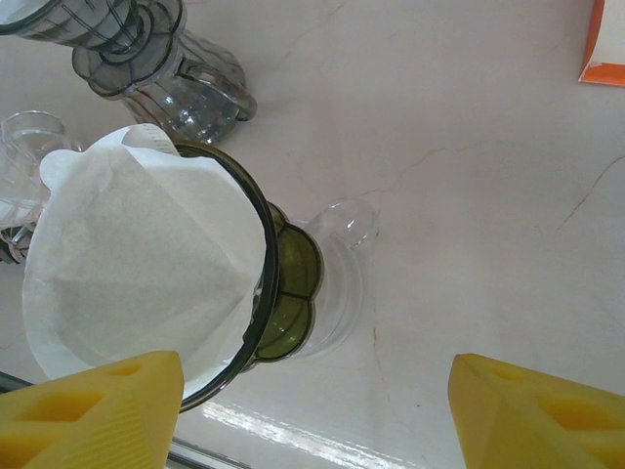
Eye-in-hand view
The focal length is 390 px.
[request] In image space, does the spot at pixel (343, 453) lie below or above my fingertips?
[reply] Below.
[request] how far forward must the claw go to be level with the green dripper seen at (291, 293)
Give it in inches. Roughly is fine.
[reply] 4 in.
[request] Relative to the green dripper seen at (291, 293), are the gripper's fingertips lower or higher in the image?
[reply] Lower.
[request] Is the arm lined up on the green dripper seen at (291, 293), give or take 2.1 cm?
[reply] Nope.
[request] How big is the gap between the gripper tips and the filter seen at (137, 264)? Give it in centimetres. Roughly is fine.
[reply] 12 cm.
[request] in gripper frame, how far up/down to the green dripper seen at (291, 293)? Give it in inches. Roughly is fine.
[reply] Down: 2 in.
